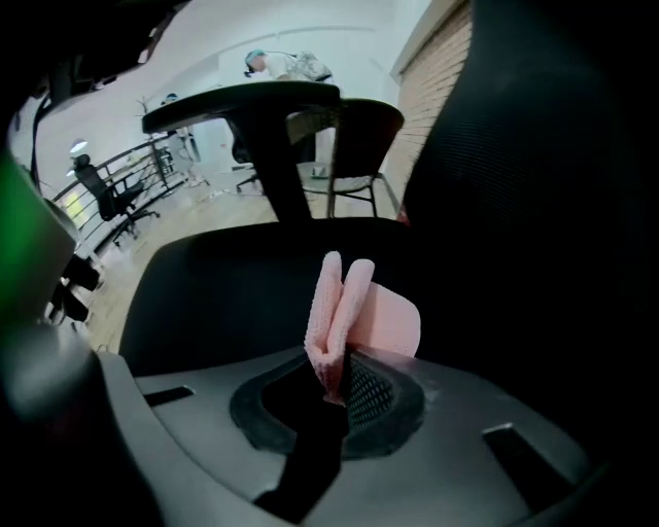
Q: What's the distance to the spot at pixel (261,200) from the camera position, in centimeters? Round it. Write numbers in words.
A: one hundred thirty-four centimetres
Q: How far into the scene is the spot at pixel (227,176), counting from the camera, in centimeters? Round it. Write numbers in words.
A: two hundred six centimetres
Q: Estimate the camera's range to the spot at pixel (338,138). Give it in centimeters. Round it. Write numbers in words.
A: thirty-seven centimetres
Q: Tell me the distance from the viewpoint to the spot at pixel (334,305). Give it in centimeters. Round it. Write numbers in words.
A: ten centimetres
Q: Please determine whether the spot at pixel (311,179) is closer to the camera than the spot at pixel (226,161).
A: yep
Q: Tell me how far into the scene the spot at pixel (360,210) sits, measured from the camera. Give it in centimeters. Round it. Write numbers in words.
A: one hundred twenty-five centimetres
Q: Estimate the true distance between the spot at pixel (338,138) and the spot at pixel (334,305). Give it in centimeters. Round it. Write numbers in words.
A: forty-seven centimetres
